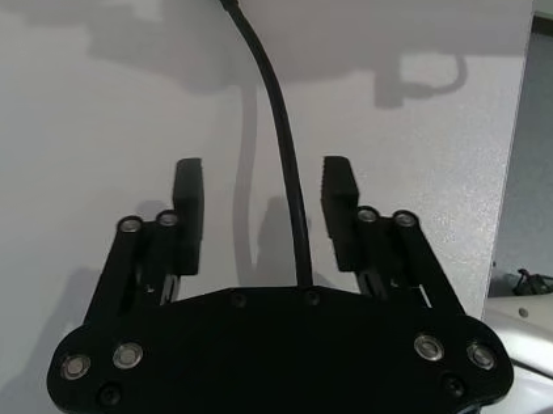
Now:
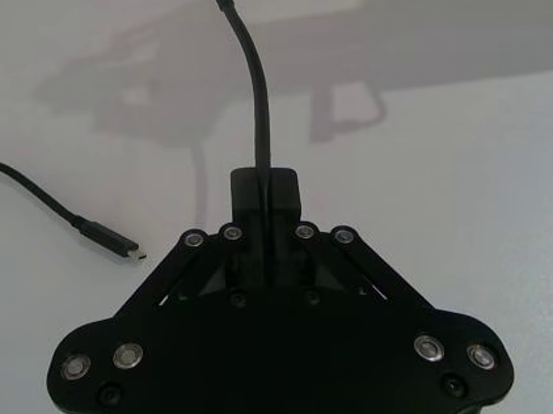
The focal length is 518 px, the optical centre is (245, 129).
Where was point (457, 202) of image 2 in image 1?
hidden
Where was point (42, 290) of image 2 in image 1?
out of view
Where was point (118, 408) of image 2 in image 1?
on the gripper
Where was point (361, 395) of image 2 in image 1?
on the gripper
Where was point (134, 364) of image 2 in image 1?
on the gripper
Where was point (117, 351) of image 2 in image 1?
on the gripper
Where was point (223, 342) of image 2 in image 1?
on the gripper
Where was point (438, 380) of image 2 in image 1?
on the gripper
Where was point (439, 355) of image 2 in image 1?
on the gripper
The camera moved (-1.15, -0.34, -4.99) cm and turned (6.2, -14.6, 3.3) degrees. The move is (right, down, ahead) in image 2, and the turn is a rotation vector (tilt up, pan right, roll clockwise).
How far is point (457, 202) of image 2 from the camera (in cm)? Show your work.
Match in image 1: hidden, so can't triangulate
Estimated depth ≈ 23.2 cm
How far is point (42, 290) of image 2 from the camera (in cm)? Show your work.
Match in image 1: out of view, so can't triangulate
Estimated depth ≈ 24.5 cm
